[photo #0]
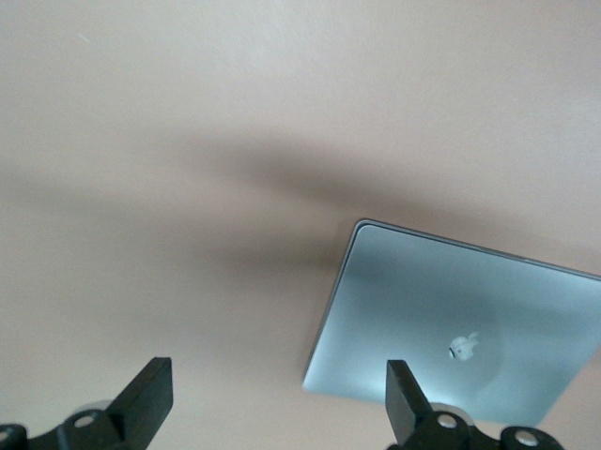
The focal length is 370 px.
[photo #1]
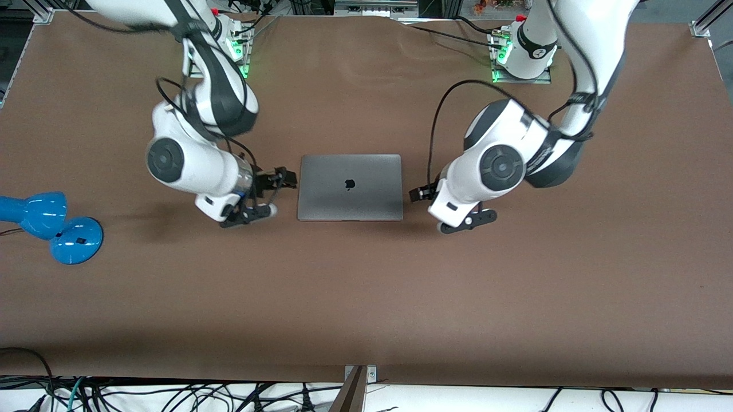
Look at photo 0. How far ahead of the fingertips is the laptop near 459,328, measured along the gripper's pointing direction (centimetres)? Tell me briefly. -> The laptop near 459,328: 21.8 cm.
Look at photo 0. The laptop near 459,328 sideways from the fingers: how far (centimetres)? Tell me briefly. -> 17.7 cm to the right.
